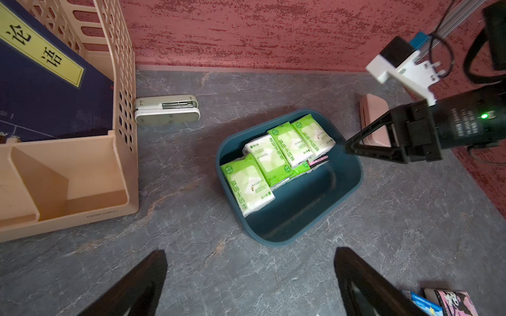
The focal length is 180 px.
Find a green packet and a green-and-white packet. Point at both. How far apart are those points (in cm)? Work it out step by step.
Green packet: at (253, 195), depth ≈ 24.3 cm
Green-and-white packet: at (296, 150), depth ≈ 30.0 cm
Gap in the image plane ≈ 9.3 cm
Depth gap = 30.0 − 24.3 = 5.7 cm
Distance = √(gap in the image plane² + depth gap²) = √(9.3² + 5.7²) = 10.9 cm
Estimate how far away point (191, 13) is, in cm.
34.5
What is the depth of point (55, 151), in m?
0.186
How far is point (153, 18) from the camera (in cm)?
33.4
